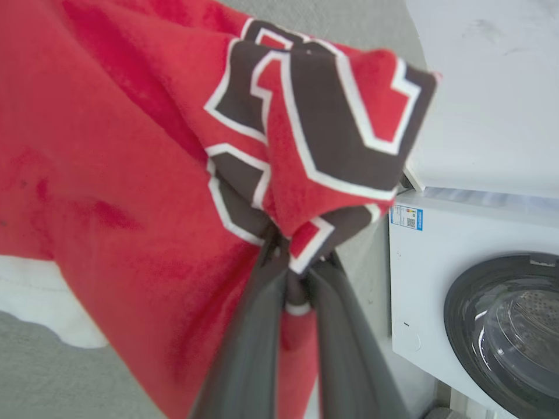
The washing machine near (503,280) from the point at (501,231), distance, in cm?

About 13.4 centimetres.

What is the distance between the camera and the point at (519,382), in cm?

The point at (519,382) sits about 76.2 centimetres away.

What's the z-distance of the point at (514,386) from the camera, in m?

I'd say 0.765 metres.

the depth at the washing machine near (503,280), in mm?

It's 709 millimetres away.

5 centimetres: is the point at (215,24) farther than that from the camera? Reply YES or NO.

YES

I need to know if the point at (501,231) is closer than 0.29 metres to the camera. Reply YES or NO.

NO

